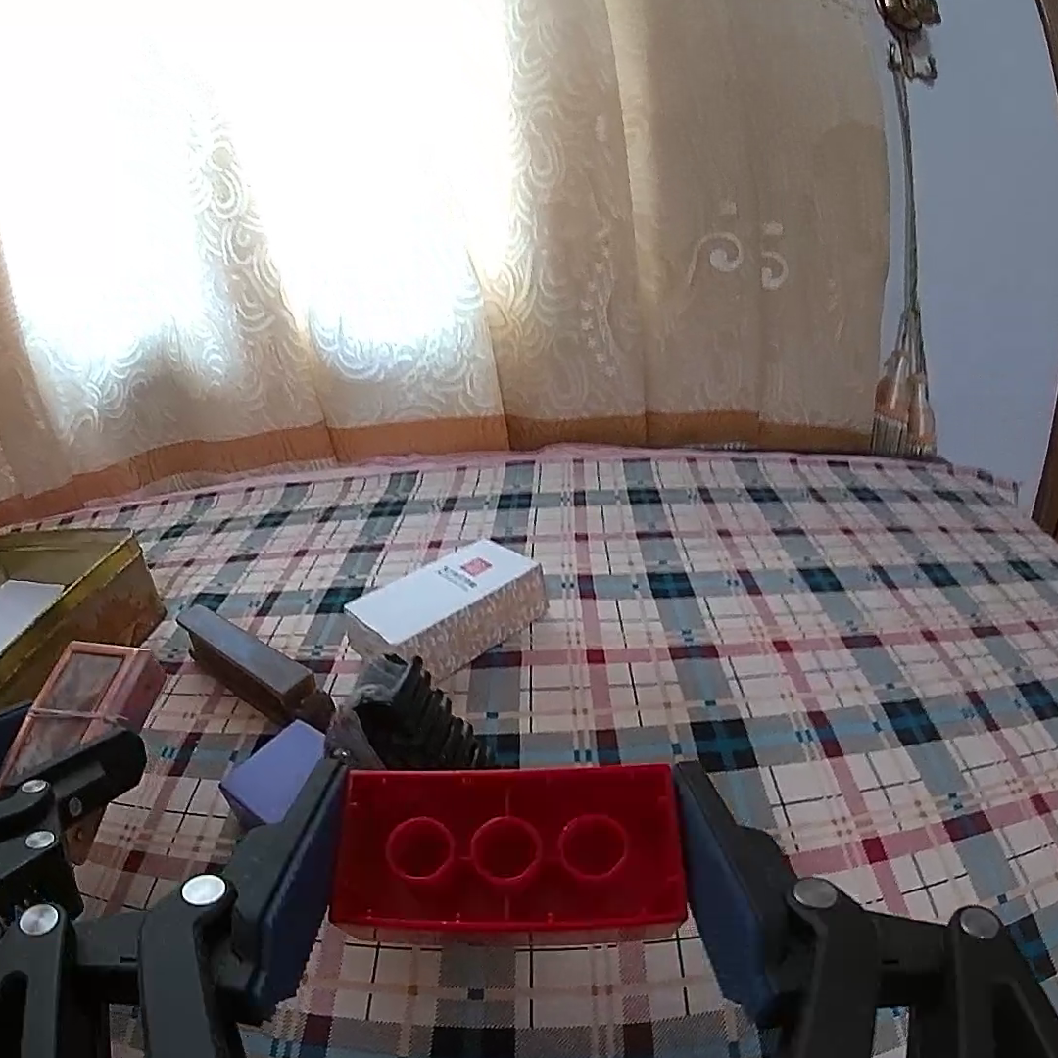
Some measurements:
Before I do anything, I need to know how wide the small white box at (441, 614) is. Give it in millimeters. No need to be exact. 46
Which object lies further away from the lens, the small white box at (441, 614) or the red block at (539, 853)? small white box
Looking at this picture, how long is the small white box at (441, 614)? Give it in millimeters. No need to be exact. 83
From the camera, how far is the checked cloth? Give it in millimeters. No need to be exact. 226
